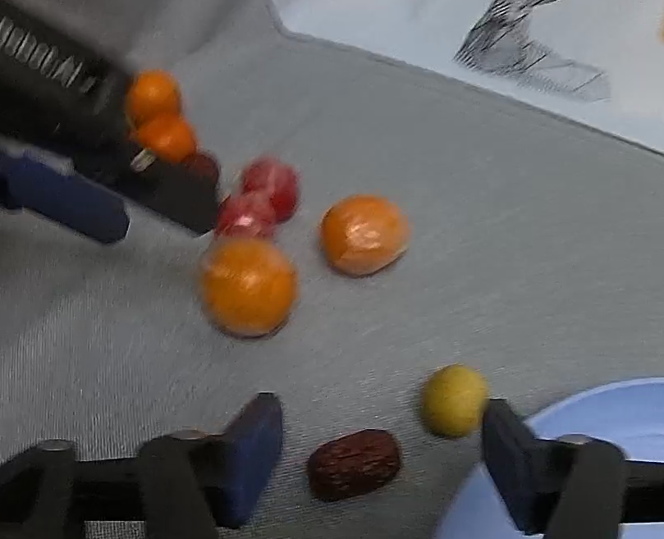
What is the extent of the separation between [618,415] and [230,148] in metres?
0.259

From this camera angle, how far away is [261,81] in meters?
0.419

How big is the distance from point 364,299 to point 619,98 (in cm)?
28.2

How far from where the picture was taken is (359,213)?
0.901ft

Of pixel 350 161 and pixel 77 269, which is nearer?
pixel 77 269

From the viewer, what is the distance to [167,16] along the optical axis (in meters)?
0.399

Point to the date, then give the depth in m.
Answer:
(352, 464), 0.199 m

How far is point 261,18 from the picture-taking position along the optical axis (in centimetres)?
46.0

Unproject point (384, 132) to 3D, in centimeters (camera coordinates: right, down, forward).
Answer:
(3.2, -8.6, 37.8)

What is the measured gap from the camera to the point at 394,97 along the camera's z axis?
0.412 meters

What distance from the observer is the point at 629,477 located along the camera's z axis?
8.4 centimetres

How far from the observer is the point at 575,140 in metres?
0.383

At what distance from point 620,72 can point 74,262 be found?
40.7 centimetres

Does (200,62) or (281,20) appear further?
(281,20)

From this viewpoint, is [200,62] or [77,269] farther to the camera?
[200,62]

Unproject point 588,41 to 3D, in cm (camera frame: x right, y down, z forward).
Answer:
(20.3, -18.5, 44.1)

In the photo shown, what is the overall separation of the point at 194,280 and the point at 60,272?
0.069 metres

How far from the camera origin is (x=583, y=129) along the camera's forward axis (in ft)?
1.295
